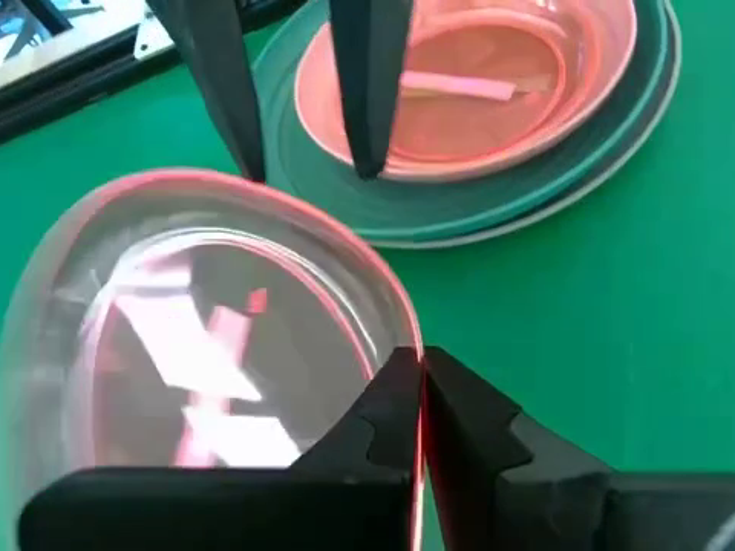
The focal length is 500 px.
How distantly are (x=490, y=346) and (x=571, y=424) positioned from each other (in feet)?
0.158

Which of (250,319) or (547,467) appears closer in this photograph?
(547,467)

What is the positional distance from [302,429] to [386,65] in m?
0.099

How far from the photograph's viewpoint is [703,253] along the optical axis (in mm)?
221

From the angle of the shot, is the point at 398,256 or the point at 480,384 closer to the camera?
the point at 480,384

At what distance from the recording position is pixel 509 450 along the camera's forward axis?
0.204ft

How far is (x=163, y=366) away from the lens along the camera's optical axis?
0.512ft

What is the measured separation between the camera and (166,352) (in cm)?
15.7

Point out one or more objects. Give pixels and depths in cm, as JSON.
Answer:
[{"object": "teal plate", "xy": [594, 129], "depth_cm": 24.4}]

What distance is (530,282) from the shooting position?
0.790 ft

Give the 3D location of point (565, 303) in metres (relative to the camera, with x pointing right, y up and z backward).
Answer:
(0.092, -0.013, -0.230)

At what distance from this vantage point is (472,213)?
0.244 metres

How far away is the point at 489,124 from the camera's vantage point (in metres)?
0.283

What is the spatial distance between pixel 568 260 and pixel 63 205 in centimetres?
37.9

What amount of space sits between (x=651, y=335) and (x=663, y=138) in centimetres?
11.2

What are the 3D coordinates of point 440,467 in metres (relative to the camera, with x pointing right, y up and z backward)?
(0.012, -0.033, -0.083)

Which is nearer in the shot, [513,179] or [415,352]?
[415,352]

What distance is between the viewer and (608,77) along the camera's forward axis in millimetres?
243
